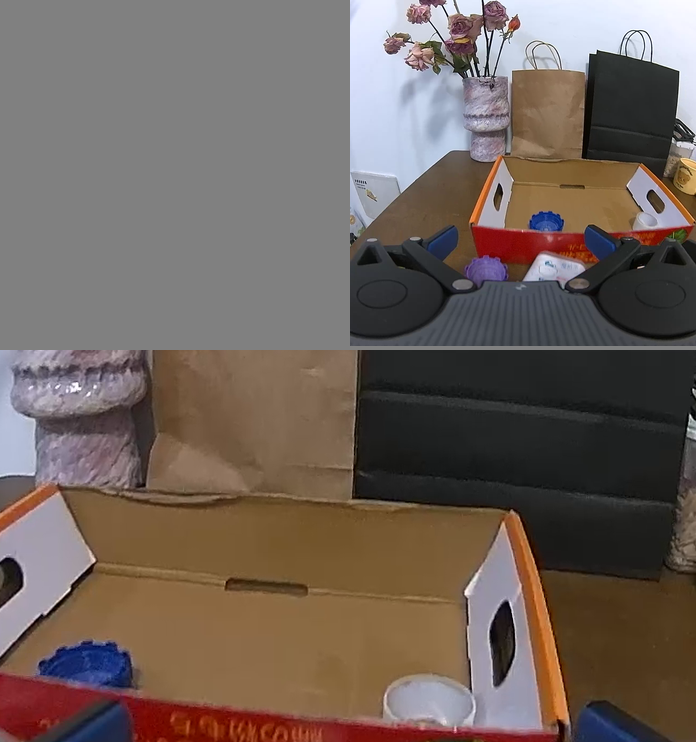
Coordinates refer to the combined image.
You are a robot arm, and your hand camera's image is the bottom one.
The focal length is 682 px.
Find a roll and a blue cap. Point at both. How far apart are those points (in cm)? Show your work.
Roll: at (430, 702), depth ≈ 33.6 cm
Blue cap: at (87, 665), depth ≈ 35.0 cm
Offset across the image ≈ 18.6 cm
Depth offset = 35.0 - 33.6 = 1.4 cm
Straight-line distance = sqrt(offset across the image^2 + depth offset^2) = sqrt(18.6^2 + 1.4^2) = 18.7 cm
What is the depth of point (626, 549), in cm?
51.3
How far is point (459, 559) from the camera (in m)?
0.457
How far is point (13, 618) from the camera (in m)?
0.391
